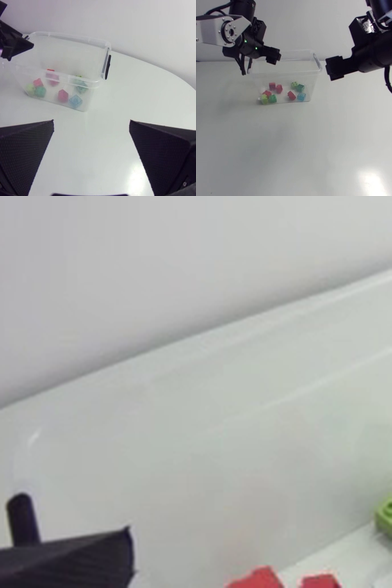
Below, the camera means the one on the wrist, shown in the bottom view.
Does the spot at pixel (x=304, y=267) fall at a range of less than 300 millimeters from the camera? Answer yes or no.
No.
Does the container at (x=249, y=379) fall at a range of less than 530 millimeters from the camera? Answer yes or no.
Yes.
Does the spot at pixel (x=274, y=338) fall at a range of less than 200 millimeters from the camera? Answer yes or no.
No.
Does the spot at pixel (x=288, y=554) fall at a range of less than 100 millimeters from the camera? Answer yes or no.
No.
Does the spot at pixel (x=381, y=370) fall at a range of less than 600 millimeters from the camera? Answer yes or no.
Yes.
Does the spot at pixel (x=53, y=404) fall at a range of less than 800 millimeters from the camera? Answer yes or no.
Yes.
